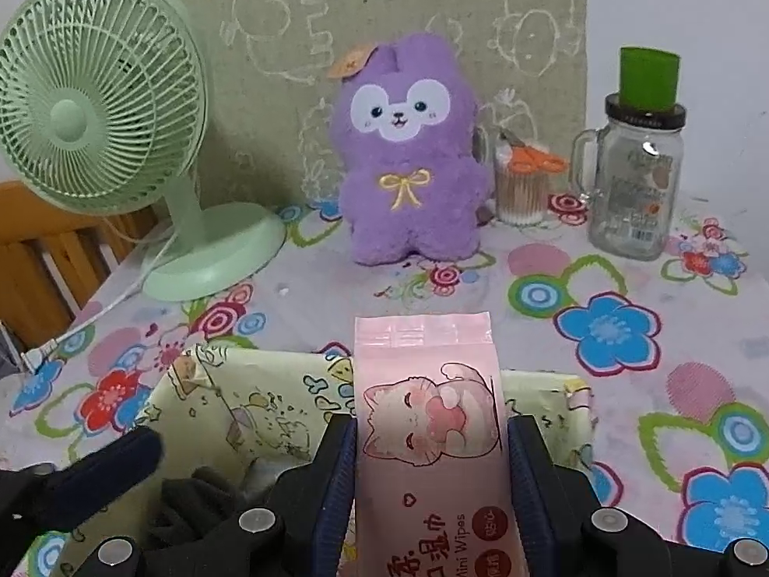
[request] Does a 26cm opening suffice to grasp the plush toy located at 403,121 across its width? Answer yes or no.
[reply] Yes.
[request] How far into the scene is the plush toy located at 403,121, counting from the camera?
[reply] Roughly 39.4cm from the viewpoint.
